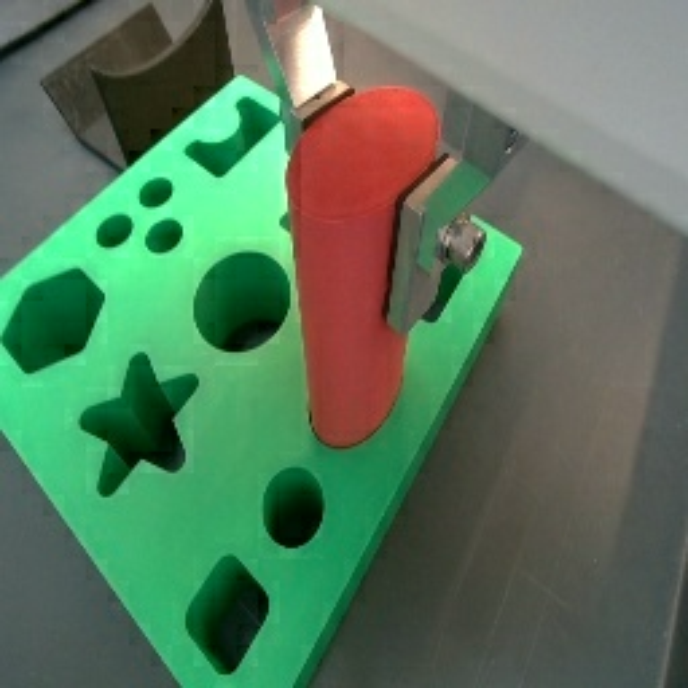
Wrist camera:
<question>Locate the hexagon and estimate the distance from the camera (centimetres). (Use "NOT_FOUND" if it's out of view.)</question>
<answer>[49, 313], 24.7 cm</answer>
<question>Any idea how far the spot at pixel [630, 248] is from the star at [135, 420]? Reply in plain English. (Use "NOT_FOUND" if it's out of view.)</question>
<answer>A straight line from the spot at pixel [630, 248] to the star at [135, 420] would be 33.9 cm long.</answer>
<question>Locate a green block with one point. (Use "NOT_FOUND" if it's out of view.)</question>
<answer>[210, 404]</answer>
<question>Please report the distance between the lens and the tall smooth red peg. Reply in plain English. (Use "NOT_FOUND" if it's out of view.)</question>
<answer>Seen from the camera, the tall smooth red peg lies at a depth of 12.8 cm.</answer>
